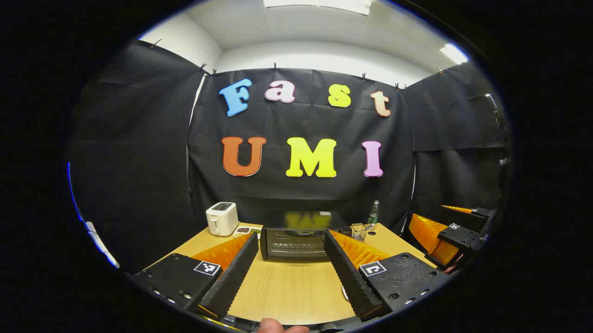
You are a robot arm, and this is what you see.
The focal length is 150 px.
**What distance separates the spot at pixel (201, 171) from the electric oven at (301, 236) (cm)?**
Roughly 77.6 cm.

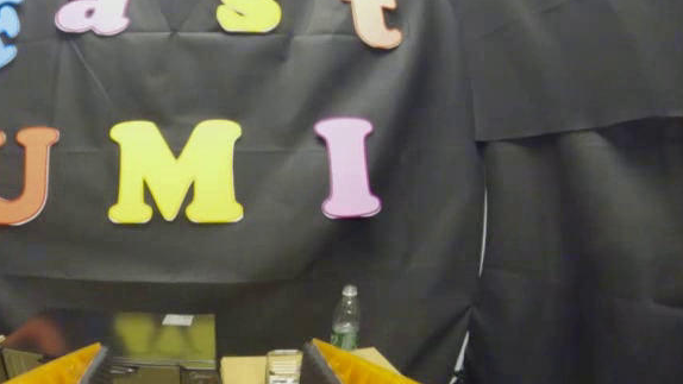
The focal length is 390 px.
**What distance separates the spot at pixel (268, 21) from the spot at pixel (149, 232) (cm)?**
Roughly 80.3 cm.

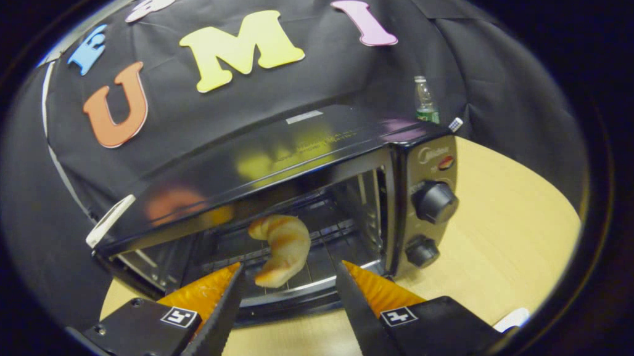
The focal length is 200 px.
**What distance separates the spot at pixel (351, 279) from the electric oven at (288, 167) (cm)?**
Roughly 9.2 cm.

